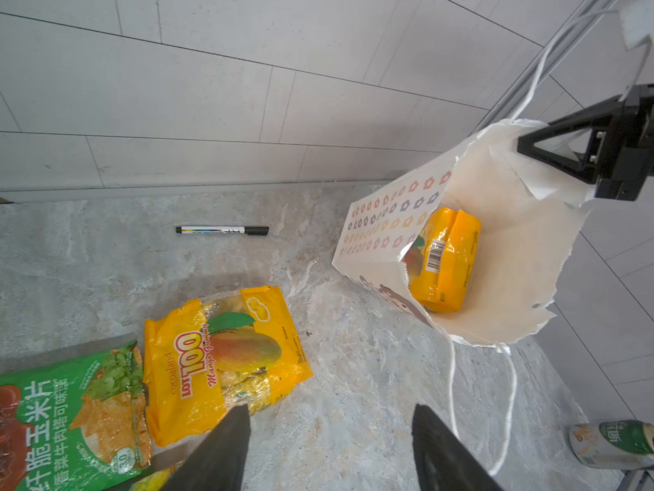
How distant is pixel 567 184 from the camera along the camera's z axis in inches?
12.94

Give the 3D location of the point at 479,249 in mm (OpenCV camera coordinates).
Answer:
(249, 8, 443)

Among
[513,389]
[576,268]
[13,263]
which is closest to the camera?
[13,263]

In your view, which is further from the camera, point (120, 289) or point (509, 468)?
point (509, 468)

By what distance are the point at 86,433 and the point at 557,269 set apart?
53.2cm

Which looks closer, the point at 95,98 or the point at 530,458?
the point at 95,98

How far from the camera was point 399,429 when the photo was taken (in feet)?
1.266

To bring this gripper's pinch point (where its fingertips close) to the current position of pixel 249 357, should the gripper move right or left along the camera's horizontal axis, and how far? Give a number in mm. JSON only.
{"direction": "left", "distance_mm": 89}

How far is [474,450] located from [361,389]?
20.7 centimetres

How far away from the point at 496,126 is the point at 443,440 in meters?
0.344

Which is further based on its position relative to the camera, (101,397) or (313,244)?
(313,244)

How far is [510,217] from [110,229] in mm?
573

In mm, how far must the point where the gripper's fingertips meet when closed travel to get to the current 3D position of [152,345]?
289

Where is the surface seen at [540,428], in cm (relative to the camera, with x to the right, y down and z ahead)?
(39.0, 31.2, 47.7)

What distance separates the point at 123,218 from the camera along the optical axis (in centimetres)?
40.8

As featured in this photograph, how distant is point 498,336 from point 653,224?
1.463 feet

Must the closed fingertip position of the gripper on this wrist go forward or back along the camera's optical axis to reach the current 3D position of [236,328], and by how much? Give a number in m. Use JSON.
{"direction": "forward", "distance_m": 0.227}

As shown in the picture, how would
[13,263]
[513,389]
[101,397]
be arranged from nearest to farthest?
1. [101,397]
2. [13,263]
3. [513,389]

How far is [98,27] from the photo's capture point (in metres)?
0.309

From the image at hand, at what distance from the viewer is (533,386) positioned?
1.723 ft

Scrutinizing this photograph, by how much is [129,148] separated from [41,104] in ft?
0.309

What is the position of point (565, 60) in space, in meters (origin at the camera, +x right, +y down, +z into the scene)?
(0.511, -0.367, 0.600)

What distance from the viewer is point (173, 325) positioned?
0.306 metres

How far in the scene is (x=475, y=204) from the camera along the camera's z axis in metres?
0.424

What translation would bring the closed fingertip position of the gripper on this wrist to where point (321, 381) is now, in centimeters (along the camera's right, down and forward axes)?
(-0.9, 12.7, 29.2)

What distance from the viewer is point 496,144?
0.342 meters

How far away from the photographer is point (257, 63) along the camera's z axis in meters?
0.399
